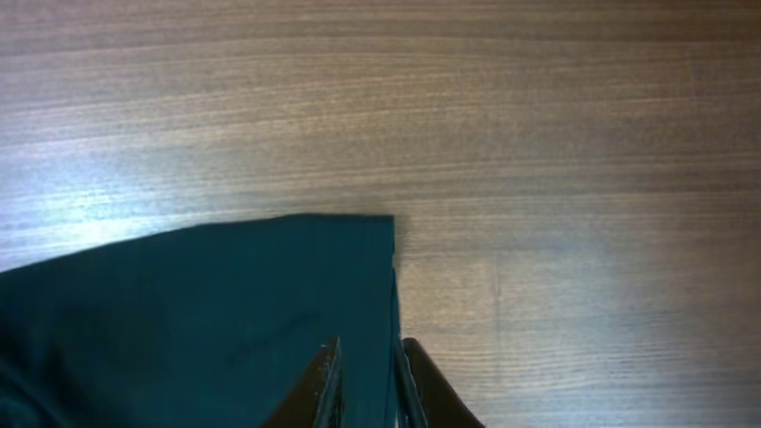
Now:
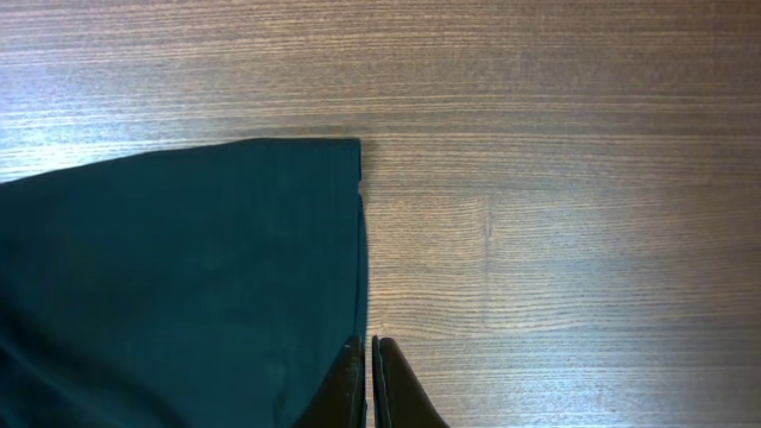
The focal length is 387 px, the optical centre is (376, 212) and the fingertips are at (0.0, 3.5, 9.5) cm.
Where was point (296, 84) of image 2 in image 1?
[311, 159]
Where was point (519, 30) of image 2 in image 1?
[514, 103]
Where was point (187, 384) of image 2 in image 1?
out of view
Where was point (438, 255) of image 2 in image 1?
[450, 315]
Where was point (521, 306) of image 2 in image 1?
[535, 364]
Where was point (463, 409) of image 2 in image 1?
out of view
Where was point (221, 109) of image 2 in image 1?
[243, 184]
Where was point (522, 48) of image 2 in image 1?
[518, 118]
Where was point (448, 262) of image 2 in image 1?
[460, 322]
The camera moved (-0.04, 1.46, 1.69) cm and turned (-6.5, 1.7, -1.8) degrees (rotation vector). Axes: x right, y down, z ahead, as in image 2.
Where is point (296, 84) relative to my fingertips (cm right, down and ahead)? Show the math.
Same point in image 1: (311, 159)
Lens distortion: small
With the camera's turn undone = (311, 159) rotated by (6.5, -1.7, 1.8) degrees = (300, 111)
Parallax in y = 111 - 84 = 27 px
Pixels from centre = 111 - 212 = -101 px
Depth = (focal length · move down - pixels from centre · move ahead) / parallax = (387 · 1.46 - (-101) · 1.69) / 27 = (565.02 - (-170.69)) / 27 = 735.71 / 27 = 27.2 cm
Right of the camera = (x - centre x) · depth / focal length = (296 - 376) · 27.2 / 387 = -5.6 cm
Down from the camera = (y - centre y) · depth / focal length = (84 - 212) · 27.2 / 387 = -9.0 cm
Offset = (right, down, depth) - fingertips = (-5.6, -9.0, 27.2) - (0.0, 3.5, 9.5) = (-5.6, -12.5, 17.7) cm
If I closed now, would that point be between the fingertips? no
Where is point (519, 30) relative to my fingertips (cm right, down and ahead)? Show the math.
Same point in image 1: (514, 103)
Lens distortion: small
With the camera's turn undone = (514, 103) rotated by (6.5, -1.7, 1.8) degrees = (510, 60)
Parallax in y = 60 - 30 = 30 px
Pixels from centre = 60 - 212 = -152 px
Depth = (focal length · move down - pixels from centre · move ahead) / parallax = (387 · 1.46 - (-152) · 1.69) / 30 = (565.02 - (-256.88)) / 30 = 821.9 / 30 = 27.4 cm
Right of the camera ≈ 10.2 cm
Down from the camera ≈ -13.1 cm
Offset = (right, down, depth) - fingertips = (10.2, -13.1, 27.4) - (0.0, 3.5, 9.5) = (10.2, -16.6, 17.9) cm
If I closed now, would that point be between the fingertips? no
